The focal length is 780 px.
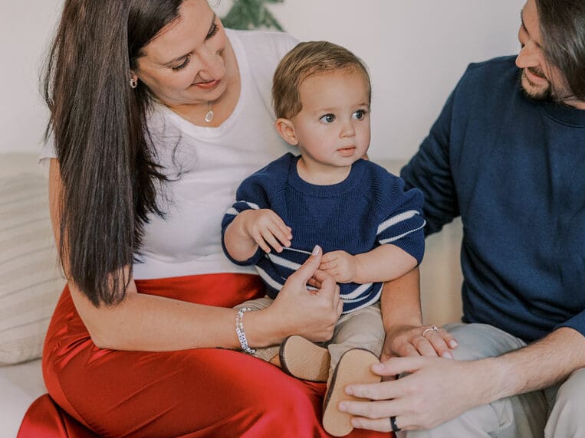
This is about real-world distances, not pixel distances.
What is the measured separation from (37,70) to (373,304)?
4.41 ft

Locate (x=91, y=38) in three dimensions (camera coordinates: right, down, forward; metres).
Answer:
(-0.38, -0.34, 1.51)

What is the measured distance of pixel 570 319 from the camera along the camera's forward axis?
1.43m

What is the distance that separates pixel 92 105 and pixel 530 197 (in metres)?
0.90

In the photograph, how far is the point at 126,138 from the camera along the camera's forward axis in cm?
155

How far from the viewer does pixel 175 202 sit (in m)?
1.70

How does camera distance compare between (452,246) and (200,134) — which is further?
(452,246)

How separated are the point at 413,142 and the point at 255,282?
0.81 m

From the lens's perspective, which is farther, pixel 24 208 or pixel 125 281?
pixel 24 208

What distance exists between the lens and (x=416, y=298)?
1.66 m

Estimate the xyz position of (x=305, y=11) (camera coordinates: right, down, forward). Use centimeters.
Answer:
(4, -61, 230)

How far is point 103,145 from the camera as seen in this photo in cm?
154

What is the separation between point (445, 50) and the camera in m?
2.29

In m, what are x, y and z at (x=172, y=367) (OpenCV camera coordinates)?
(-0.23, 0.29, 1.54)

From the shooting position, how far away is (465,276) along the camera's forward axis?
1800 mm

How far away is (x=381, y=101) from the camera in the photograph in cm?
233

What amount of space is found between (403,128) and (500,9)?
17.6 inches

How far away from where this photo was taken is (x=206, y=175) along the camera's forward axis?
1730 mm

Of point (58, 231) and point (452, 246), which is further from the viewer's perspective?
point (452, 246)

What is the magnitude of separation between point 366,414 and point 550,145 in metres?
0.68

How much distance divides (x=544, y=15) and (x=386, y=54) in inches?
35.7
